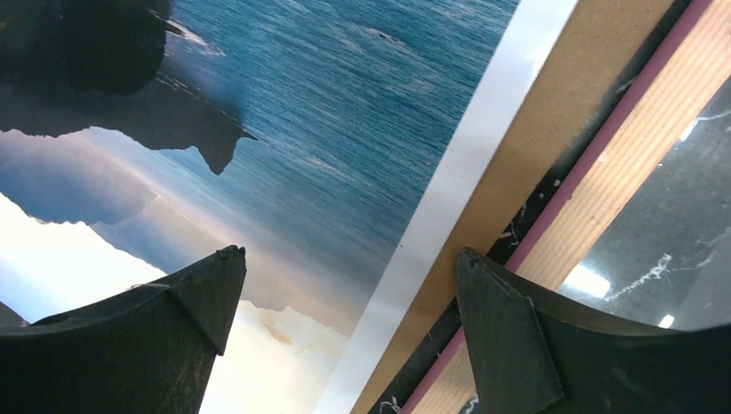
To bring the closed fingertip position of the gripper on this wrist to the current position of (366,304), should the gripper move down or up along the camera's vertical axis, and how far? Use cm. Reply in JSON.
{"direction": "down", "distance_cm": 2.5}

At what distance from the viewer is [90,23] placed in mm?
184

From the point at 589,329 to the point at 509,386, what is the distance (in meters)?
0.038

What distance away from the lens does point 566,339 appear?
6.8 cm

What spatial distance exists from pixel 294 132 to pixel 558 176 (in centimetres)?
10.6

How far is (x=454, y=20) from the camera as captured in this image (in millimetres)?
132

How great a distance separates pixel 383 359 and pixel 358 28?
0.473 ft

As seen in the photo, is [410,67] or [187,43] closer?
[410,67]

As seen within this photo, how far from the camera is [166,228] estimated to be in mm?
202

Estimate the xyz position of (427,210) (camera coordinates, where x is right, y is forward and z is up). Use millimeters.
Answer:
(25, 152, 0)

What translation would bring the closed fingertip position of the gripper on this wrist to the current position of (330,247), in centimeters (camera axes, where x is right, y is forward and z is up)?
(-0.8, 2.1, 0.1)

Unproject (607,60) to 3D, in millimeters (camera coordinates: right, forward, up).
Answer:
(78, 120, 49)

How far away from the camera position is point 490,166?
14.0cm

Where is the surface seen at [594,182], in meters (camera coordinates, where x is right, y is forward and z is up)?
(0.077, 0.125, 0.010)

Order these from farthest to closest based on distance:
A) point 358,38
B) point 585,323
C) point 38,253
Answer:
point 38,253, point 358,38, point 585,323

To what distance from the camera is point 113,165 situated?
204mm

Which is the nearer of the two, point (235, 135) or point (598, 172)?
point (598, 172)

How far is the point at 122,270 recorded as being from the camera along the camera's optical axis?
0.727 ft

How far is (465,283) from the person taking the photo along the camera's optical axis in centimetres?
13.4

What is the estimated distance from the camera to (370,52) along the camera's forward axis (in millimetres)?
144

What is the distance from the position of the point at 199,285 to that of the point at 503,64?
0.403 ft

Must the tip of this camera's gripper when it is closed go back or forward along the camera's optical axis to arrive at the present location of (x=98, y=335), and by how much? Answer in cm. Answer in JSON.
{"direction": "back", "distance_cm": 8.2}

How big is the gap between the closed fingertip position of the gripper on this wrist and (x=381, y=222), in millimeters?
22

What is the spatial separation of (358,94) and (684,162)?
4.58 inches

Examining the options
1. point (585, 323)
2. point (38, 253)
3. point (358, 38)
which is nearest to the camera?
point (585, 323)

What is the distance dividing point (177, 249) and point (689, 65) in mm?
229
